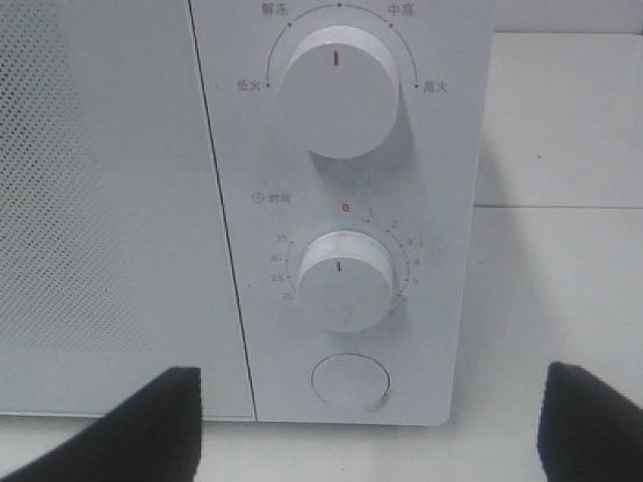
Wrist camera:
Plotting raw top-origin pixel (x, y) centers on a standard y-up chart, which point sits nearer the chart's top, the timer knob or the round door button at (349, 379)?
the round door button
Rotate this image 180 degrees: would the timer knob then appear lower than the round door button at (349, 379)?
yes
